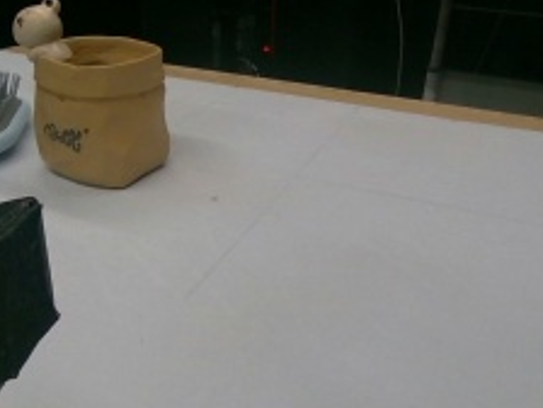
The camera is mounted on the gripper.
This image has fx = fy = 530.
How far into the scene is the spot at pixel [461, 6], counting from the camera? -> 153.9 cm
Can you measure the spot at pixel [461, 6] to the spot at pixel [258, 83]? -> 121.6 cm
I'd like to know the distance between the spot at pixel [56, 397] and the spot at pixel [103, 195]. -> 15.1 cm
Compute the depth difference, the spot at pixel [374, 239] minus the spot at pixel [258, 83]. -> -28.6 cm
